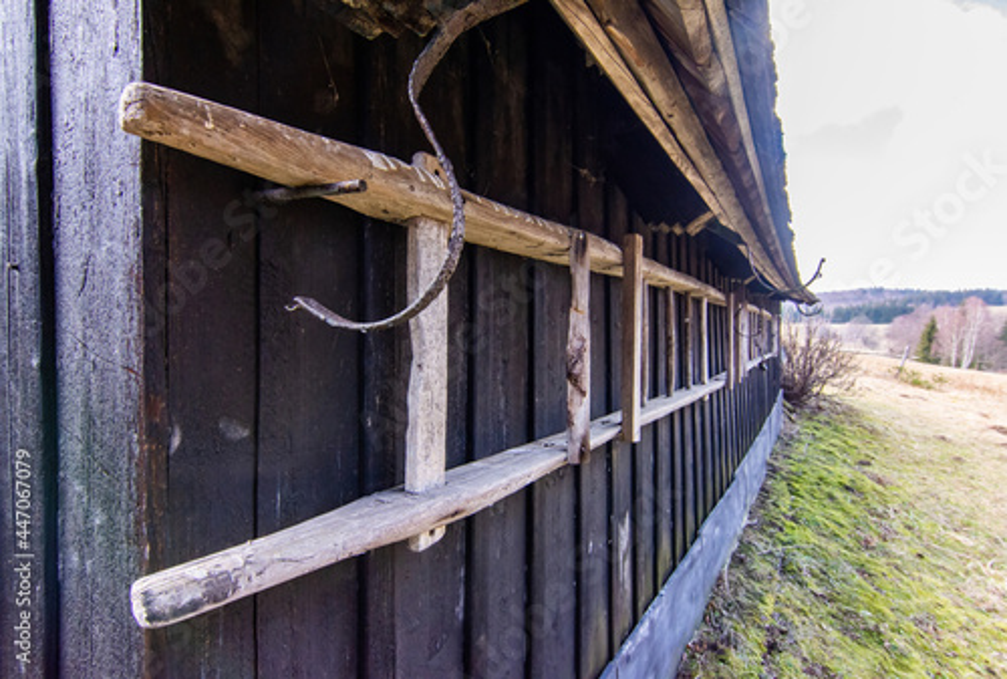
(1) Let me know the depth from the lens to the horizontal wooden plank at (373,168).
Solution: ~4.3 ft.
